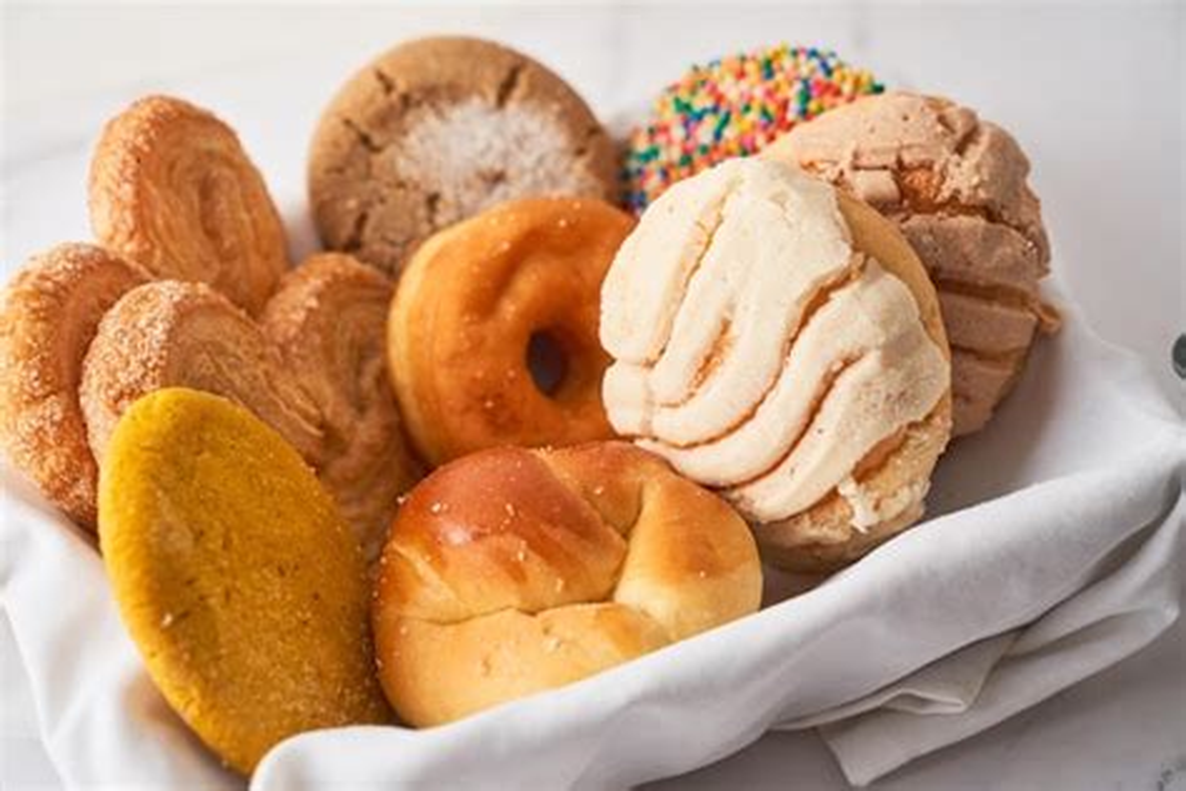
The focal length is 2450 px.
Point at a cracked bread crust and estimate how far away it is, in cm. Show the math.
Pixel: (947, 224)
Edge pixels: (874, 98), (1024, 364)
Span in the image = √((1024 - 874)² + (364 - 98)²) = 305 px
Physical span ≈ 8.4 cm
Depth = focal length · physical span / span in the image = 2450 · 8.4 / 305 = 67.5 cm
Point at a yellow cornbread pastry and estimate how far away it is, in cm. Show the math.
Pixel: (236, 574)
Edge pixels: (151, 394), (306, 729)
Span in the image = √((306 - 151)² + (729 - 394)²) = 369 px
Physical span ≈ 8.8 cm
Depth = focal length · physical span / span in the image = 2450 · 8.8 / 369 = 58.4 cm
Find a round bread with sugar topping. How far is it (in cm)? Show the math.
Pixel: (549, 574)
Edge pixels: (374, 624), (744, 524)
Span in the image = √((744 - 374)² + (624 - 524)²) = 383 px
Physical span ≈ 9.5 cm
Depth = focal length · physical span / span in the image = 2450 · 9.5 / 383 = 60.8 cm
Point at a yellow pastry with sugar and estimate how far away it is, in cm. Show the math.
Pixel: (781, 356)
Edge pixels: (681, 186), (886, 536)
Span in the image = √((886 - 681)² + (536 - 186)²) = 406 px
Physical span ≈ 10.4 cm
Depth = focal length · physical span / span in the image = 2450 · 10.4 / 406 = 62.8 cm
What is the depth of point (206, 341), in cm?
65.5
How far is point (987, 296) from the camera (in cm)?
67.3
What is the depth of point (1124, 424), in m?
0.663
